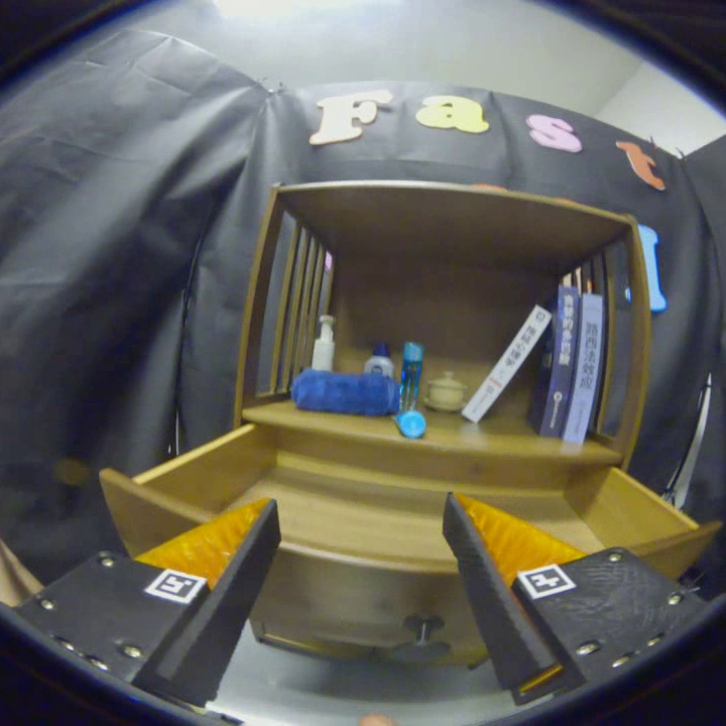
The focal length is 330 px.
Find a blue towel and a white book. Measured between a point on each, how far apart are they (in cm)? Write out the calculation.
Blue towel: at (328, 391), depth ≈ 48.9 cm
White book: at (524, 341), depth ≈ 51.0 cm
Gap in the image plane ≈ 33.7 cm
Depth gap = 51.0 - 48.9 = 2.1 cm
Total distance = √(gap in the image plane² + depth gap²) = √(33.7² + 2.1²) = 33.8 cm
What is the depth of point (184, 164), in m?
0.62
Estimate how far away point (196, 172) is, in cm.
66.3
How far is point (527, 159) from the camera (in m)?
0.70
